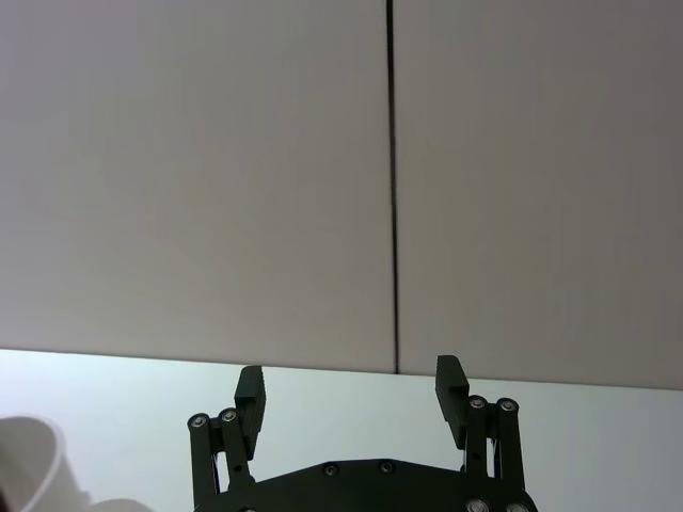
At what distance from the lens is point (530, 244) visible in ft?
1.026

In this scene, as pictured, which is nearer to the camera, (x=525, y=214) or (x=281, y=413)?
(x=525, y=214)

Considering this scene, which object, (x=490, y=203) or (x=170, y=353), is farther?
(x=170, y=353)

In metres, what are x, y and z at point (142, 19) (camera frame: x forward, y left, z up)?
(0.275, 0.129, 0.157)

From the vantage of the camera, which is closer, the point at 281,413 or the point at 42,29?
the point at 42,29

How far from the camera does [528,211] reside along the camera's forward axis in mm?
300

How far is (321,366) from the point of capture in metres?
0.414

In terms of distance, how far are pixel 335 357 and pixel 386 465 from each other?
0.286 m

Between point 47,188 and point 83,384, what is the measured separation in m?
0.199

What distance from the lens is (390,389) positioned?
39.0 cm

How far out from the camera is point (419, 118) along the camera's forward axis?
279 millimetres

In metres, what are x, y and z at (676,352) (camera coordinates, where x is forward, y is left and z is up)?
(0.341, -0.277, -0.079)

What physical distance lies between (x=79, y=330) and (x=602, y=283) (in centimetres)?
49.4

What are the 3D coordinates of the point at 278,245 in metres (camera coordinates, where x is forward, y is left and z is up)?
(0.350, 0.050, 0.009)

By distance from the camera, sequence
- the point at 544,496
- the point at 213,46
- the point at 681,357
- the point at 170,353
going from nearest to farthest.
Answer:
the point at 213,46
the point at 544,496
the point at 681,357
the point at 170,353

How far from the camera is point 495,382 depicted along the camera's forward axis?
38.5 centimetres

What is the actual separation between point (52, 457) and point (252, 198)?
0.208 m

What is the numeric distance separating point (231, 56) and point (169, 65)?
0.152 ft

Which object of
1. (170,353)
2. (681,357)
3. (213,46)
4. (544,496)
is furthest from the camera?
(170,353)

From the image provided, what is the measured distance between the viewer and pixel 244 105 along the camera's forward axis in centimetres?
29.4

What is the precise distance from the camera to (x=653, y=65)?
24.2 cm

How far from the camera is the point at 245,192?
0.329 metres

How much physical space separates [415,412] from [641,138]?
10.53 inches
